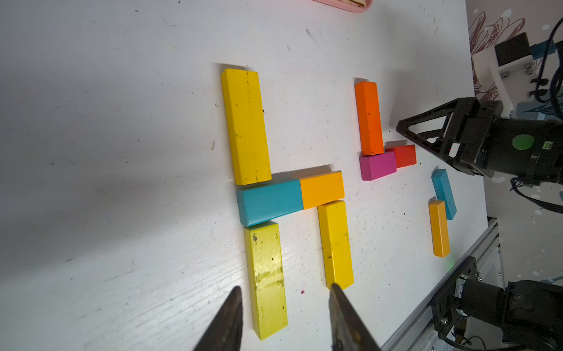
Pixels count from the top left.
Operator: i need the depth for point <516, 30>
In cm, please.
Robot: 49.8
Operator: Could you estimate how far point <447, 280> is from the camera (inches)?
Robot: 15.8
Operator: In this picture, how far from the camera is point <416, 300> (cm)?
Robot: 34.4
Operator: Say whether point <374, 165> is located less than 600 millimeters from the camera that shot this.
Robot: yep
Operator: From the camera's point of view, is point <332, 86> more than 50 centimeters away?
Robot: nope
